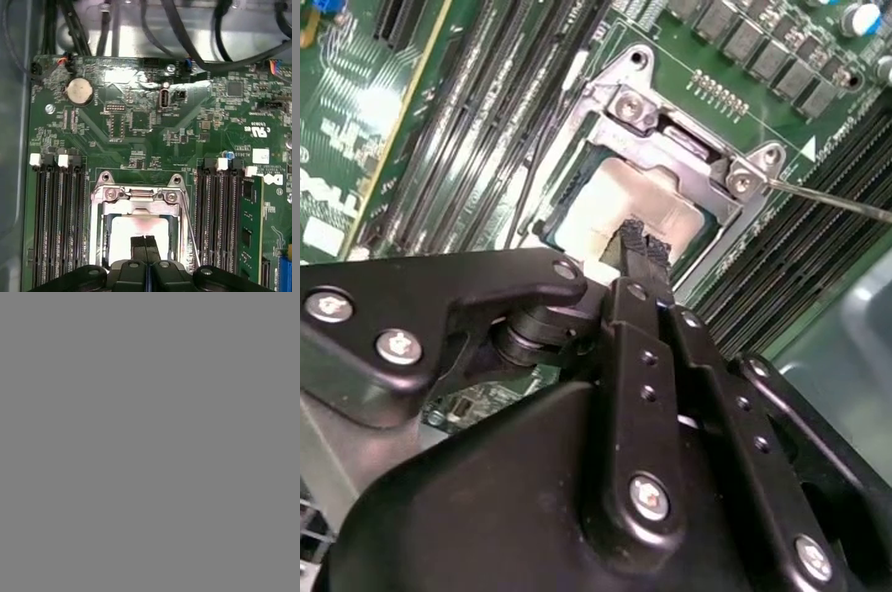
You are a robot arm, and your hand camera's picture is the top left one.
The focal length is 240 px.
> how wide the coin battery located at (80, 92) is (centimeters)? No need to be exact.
The coin battery located at (80, 92) measures 2 cm across.
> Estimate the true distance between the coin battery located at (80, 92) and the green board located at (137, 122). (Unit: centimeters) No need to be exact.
Between the coin battery located at (80, 92) and the green board located at (137, 122), the distance is 5 cm.
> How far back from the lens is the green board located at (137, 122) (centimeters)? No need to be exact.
Measured from the camera, the green board located at (137, 122) is 19 cm away.
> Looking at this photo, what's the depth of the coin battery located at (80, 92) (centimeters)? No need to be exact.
From the viewpoint of this photo, the coin battery located at (80, 92) is 19 cm away.
